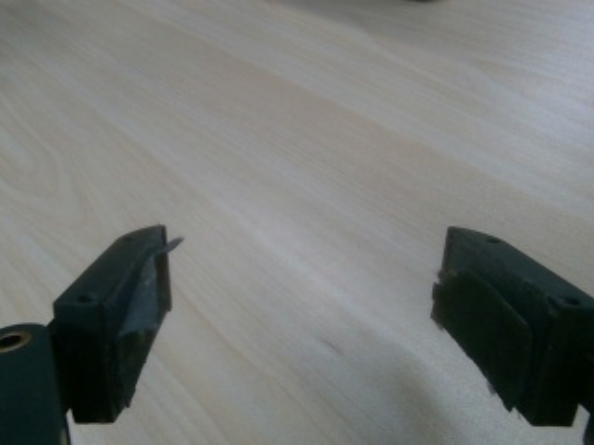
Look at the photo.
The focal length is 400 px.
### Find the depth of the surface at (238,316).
145mm

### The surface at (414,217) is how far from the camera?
161mm

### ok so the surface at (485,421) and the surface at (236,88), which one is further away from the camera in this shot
The surface at (236,88)

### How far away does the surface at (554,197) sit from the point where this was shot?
160mm

